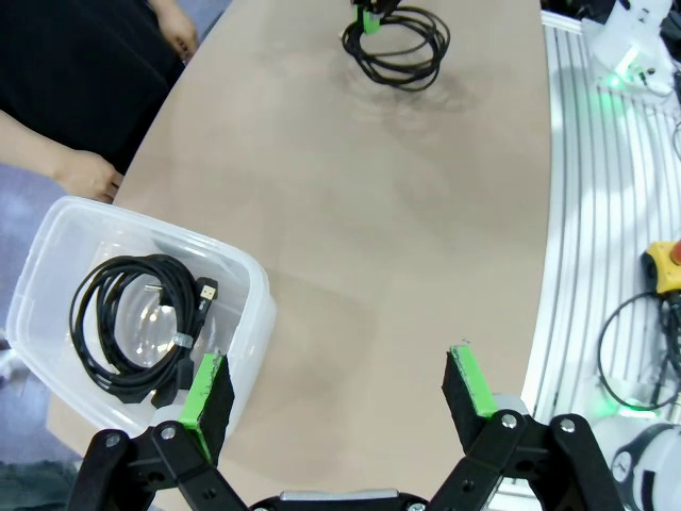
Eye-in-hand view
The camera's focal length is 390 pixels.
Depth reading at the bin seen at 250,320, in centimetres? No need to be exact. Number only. 31
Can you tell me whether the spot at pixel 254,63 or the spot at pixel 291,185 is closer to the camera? spot at pixel 291,185
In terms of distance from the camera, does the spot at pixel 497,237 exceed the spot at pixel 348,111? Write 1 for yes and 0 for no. 0
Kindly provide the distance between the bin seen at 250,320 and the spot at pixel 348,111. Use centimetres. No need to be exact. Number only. 33
